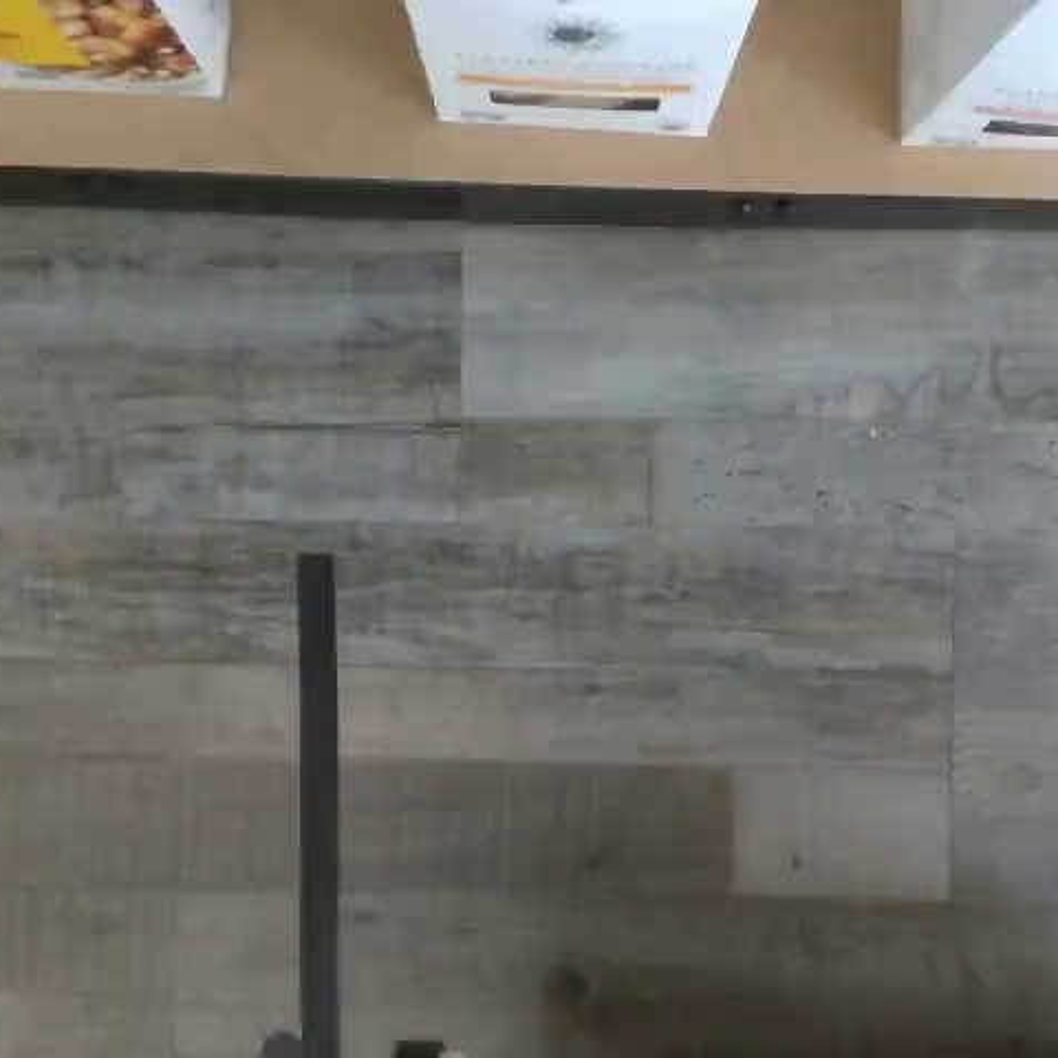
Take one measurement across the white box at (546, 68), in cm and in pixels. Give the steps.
True size ≈ 11.9 cm
Endpoints: (424, 68), (732, 68)
Size in pixels = 732 − 424 = 308 px
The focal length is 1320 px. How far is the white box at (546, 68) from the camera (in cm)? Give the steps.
Distance = focal length × true size ÷ size in pixels = 1320 × 11.9 ÷ 308 = 51.0 cm
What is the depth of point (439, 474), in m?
0.666
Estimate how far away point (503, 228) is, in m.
0.667
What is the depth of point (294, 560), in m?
0.667
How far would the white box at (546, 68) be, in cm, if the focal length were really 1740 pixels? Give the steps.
Distance = focal length × true size ÷ size in pixels = 1740 × 11.9 ÷ 308 = 67.2 cm
